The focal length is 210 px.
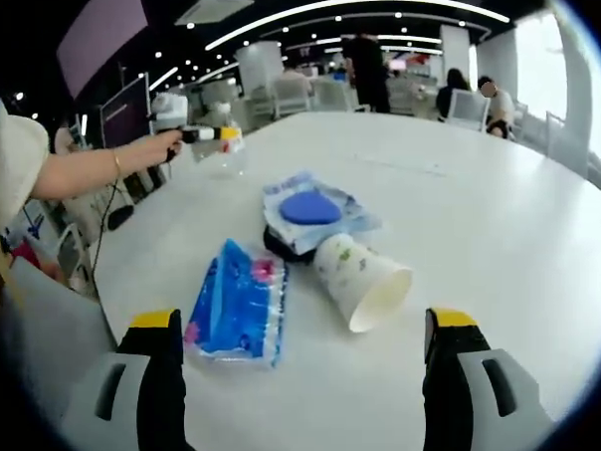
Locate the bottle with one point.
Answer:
[221, 156]

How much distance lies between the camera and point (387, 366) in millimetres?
141

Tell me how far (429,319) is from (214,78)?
577.9cm

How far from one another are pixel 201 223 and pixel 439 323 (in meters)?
0.370

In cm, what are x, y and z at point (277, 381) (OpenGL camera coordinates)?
(-2.0, -13.7, -14.7)

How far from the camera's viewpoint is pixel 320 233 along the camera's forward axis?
0.713ft

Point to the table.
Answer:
[497, 214]

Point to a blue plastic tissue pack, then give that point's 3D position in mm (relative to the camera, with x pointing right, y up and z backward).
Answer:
(236, 306), at (-66, -83, -200)

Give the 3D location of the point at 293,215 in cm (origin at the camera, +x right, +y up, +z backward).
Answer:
(-1.0, 1.3, -27.9)

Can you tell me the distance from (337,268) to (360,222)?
70 mm

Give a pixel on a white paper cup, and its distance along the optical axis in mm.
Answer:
(362, 281), 150 mm

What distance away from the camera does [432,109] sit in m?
2.035

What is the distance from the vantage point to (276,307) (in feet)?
0.680

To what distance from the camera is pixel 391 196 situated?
32.9 cm

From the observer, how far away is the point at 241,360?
14.9 centimetres

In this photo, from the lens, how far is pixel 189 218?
371 mm

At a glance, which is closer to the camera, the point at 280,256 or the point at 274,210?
the point at 280,256

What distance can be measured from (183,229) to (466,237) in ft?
1.520

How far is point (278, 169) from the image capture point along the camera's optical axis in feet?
1.558

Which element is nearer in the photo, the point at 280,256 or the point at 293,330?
the point at 293,330

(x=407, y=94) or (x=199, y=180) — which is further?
(x=407, y=94)
